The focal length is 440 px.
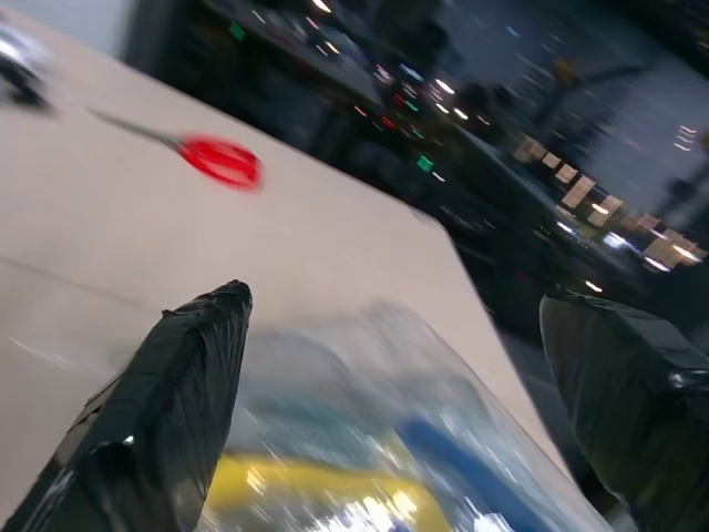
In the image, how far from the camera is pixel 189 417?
0.220ft

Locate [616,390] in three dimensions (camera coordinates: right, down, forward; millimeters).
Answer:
(45, 21, 73)

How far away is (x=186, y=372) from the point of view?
0.065 metres

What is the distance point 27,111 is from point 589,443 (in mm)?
448

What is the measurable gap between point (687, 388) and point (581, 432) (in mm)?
29

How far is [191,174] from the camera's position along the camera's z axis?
16.62 inches

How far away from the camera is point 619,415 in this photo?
73 mm

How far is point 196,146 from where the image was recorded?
0.471 metres

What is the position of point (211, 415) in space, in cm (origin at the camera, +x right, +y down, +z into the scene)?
(-2.4, 2.6, 7.7)

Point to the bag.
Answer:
(367, 444)

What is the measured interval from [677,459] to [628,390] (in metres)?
0.011

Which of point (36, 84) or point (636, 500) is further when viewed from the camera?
point (36, 84)

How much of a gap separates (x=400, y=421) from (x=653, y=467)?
166 millimetres

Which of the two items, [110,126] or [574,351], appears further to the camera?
[110,126]

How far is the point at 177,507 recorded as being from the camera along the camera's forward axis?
64mm

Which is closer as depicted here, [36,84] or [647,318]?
[647,318]

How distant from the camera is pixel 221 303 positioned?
0.285 feet

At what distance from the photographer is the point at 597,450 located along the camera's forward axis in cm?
7.9
